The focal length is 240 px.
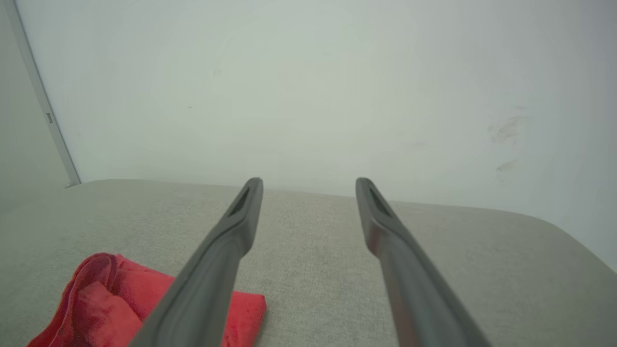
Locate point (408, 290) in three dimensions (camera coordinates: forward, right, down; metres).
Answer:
(0.062, 0.027, 0.033)

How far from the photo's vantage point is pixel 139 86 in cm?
70.6

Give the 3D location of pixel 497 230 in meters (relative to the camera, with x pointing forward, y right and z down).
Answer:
(0.361, 0.301, 0.096)

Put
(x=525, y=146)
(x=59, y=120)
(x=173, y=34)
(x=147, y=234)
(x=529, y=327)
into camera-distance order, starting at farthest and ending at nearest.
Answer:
(x=59, y=120), (x=173, y=34), (x=525, y=146), (x=147, y=234), (x=529, y=327)

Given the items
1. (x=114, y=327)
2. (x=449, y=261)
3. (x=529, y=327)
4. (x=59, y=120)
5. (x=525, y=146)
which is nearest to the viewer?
(x=114, y=327)

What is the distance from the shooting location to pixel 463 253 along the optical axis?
31.0 cm

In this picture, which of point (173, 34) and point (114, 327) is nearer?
point (114, 327)

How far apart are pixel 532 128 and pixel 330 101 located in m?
0.47

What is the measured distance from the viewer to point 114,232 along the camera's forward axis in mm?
370

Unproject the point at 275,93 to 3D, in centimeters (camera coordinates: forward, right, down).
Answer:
(62.6, -8.4, -20.4)

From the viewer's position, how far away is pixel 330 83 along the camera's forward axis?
1.928 feet

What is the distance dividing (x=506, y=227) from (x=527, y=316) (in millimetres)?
185

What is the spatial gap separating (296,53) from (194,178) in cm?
50.4

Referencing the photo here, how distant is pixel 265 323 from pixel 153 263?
181 mm

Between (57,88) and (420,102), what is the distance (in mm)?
1175

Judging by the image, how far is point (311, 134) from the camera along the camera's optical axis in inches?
25.23

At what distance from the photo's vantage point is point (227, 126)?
0.69 meters

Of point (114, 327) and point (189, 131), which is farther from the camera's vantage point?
point (189, 131)

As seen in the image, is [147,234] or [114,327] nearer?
[114,327]

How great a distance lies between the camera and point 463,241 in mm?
335

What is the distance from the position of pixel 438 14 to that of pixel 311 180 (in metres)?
0.49

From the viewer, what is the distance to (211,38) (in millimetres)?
615

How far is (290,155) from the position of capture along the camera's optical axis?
674 millimetres
